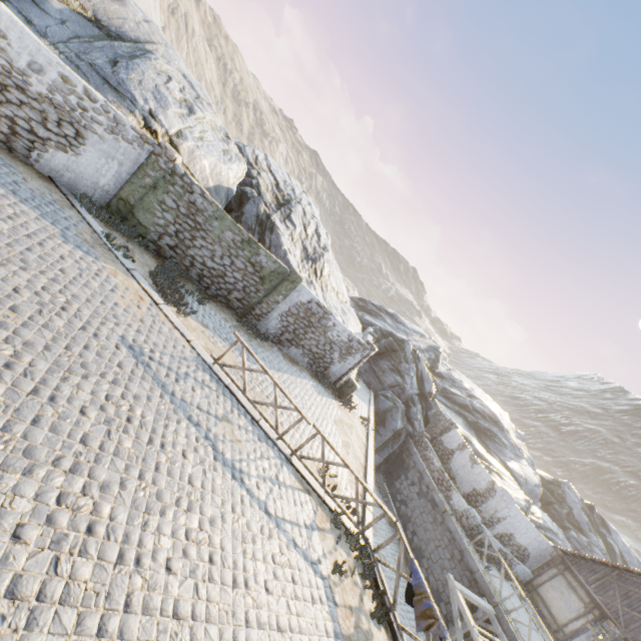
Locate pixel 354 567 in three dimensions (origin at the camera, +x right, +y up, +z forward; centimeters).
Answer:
(85, -622, 808)

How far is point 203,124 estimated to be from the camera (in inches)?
547

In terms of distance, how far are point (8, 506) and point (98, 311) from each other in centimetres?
454

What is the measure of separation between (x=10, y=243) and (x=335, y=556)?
400 inches

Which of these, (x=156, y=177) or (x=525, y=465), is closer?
(x=156, y=177)

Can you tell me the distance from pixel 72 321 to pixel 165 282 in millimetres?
4054

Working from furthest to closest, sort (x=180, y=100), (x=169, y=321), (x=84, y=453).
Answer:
1. (x=180, y=100)
2. (x=169, y=321)
3. (x=84, y=453)

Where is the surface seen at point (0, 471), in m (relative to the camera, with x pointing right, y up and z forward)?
(-4.00, -1.88, 4.01)

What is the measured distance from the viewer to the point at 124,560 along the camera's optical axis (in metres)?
4.36

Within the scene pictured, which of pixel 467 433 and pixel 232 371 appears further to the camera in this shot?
pixel 467 433

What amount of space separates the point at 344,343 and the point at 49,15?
15.8m

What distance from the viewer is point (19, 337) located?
547 centimetres

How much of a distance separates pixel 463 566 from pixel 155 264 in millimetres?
19791

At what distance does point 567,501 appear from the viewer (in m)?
32.5

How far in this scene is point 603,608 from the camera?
15727 millimetres

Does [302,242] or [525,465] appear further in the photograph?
[525,465]

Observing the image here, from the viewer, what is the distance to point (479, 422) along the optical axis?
104ft

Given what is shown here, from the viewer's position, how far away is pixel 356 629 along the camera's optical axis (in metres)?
6.69

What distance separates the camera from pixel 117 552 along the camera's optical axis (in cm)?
437

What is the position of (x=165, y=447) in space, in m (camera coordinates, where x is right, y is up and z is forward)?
(-3.00, -2.45, 6.21)

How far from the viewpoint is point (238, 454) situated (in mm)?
7715

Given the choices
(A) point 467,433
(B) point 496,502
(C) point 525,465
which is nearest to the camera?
(B) point 496,502

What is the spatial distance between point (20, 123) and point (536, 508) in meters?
41.5
